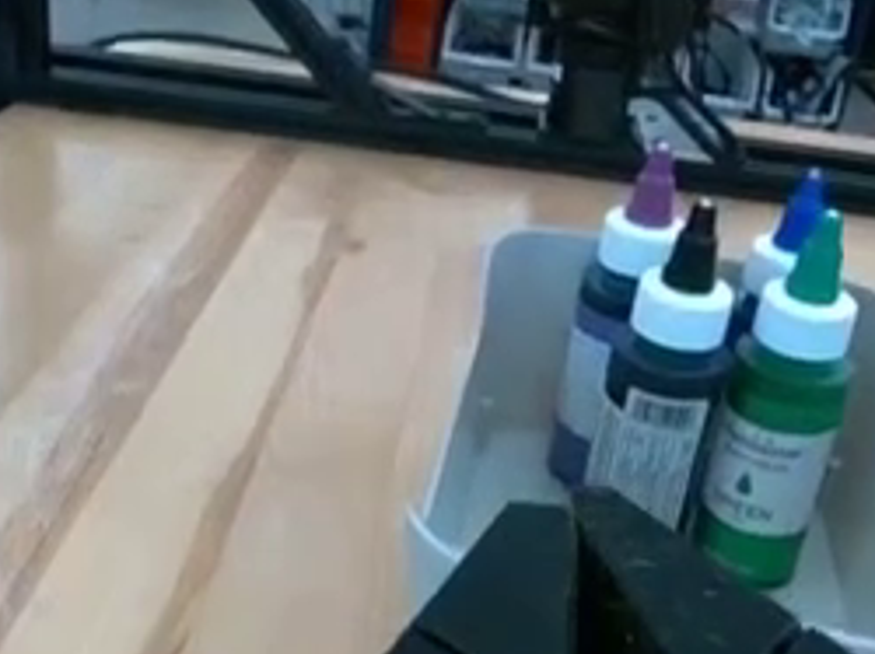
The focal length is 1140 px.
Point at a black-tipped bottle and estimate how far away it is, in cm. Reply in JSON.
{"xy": [673, 361], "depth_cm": 32.2}
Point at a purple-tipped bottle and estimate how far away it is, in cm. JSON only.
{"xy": [642, 222], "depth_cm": 35.5}
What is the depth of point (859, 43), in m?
2.258
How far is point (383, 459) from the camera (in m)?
0.405
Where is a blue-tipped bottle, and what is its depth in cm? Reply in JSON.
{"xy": [782, 243], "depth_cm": 35.6}
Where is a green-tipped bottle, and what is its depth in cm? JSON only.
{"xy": [775, 435], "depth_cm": 33.0}
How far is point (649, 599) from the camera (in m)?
0.080
